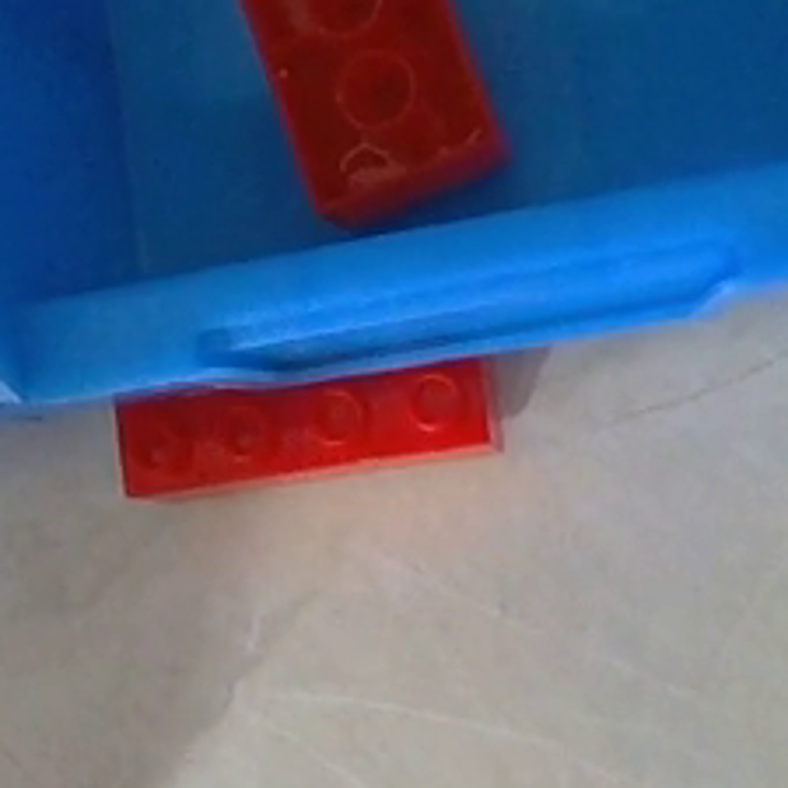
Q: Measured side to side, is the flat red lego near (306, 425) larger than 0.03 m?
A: No.
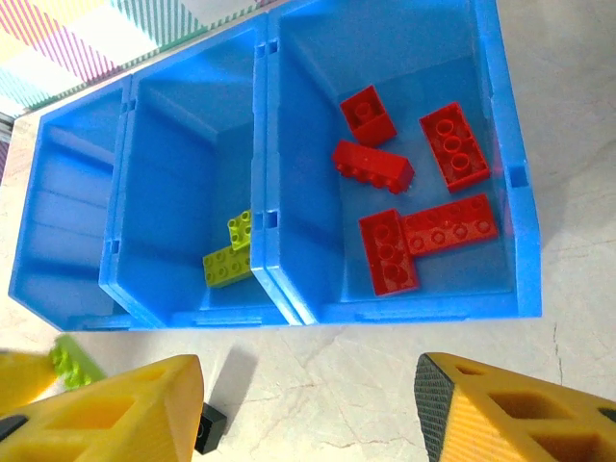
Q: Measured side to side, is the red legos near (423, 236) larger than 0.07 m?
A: No.
